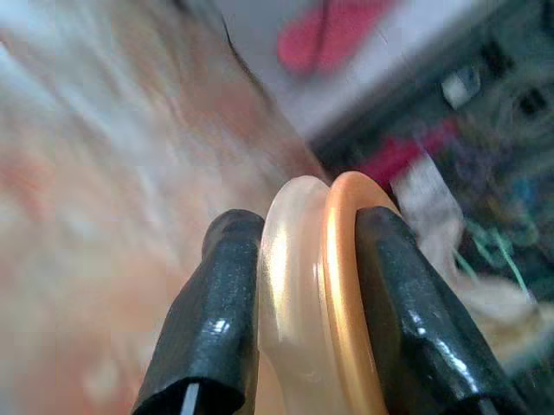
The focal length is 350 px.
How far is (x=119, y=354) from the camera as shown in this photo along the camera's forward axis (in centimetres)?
13.3

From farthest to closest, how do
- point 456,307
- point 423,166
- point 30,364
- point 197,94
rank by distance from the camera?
point 423,166, point 197,94, point 30,364, point 456,307

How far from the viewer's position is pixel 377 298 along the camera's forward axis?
0.215 feet

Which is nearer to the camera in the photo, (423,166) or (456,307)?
(456,307)

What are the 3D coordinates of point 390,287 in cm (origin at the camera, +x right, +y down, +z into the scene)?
(2.0, 1.5, 6.3)

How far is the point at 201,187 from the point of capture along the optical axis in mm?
262

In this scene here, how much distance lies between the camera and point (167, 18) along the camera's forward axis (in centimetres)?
45.7

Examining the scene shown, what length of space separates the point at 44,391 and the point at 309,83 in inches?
32.06

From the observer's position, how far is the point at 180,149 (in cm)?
27.3

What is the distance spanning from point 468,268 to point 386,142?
0.328 meters

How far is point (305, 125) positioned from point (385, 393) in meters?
0.815

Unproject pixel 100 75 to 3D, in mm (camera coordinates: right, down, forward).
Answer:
(-127, -94, 248)

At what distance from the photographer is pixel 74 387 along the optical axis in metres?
0.114

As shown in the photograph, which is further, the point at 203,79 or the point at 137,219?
the point at 203,79

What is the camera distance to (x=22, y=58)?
19.5cm

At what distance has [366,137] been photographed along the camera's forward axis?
33.65 inches

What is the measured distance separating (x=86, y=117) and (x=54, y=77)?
0.030 m

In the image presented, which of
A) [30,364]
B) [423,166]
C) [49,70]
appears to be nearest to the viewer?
[30,364]

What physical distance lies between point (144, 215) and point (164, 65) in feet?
0.725

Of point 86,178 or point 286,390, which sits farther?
point 86,178

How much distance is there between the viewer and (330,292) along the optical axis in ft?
0.228

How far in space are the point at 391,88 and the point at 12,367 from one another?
2.841 ft

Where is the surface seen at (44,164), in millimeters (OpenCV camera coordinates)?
(-109, -20, 161)
